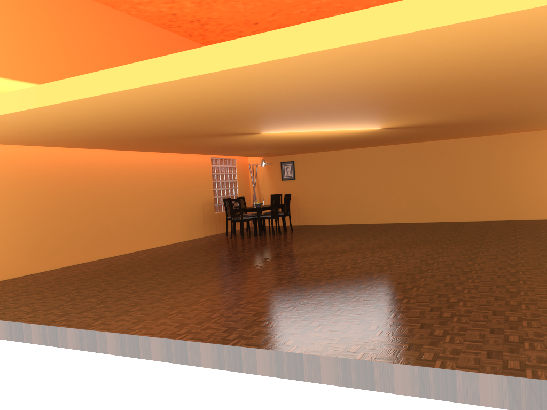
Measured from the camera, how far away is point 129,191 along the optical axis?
823 cm

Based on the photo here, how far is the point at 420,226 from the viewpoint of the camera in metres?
9.48

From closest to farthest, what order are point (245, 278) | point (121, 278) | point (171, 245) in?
point (245, 278), point (121, 278), point (171, 245)

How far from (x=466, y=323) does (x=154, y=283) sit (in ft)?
11.0

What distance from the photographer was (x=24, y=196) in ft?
21.2

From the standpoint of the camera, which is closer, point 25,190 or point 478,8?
point 478,8

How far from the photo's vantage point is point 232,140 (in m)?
7.13

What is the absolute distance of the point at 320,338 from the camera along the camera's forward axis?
3016mm

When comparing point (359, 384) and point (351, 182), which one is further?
point (351, 182)

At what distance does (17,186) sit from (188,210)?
3.75m

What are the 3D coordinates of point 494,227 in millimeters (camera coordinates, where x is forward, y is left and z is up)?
(8454, -3942, -396)

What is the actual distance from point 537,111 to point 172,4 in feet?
19.4

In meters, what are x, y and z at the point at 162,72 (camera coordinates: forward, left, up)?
(3.10, 0.72, 0.86)

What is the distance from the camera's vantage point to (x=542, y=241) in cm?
646

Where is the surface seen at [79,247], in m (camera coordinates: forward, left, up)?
(7.24, 2.97, -0.66)

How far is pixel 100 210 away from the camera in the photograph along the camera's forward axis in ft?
25.1

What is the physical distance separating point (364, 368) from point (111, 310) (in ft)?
7.97

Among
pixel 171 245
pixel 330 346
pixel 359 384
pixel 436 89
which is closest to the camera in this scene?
pixel 359 384

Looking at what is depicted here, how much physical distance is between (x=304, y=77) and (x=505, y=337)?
207 centimetres

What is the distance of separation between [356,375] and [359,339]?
338 mm

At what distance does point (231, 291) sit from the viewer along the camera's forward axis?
459cm

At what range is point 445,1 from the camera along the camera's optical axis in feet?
7.55

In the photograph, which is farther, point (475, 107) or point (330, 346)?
point (475, 107)
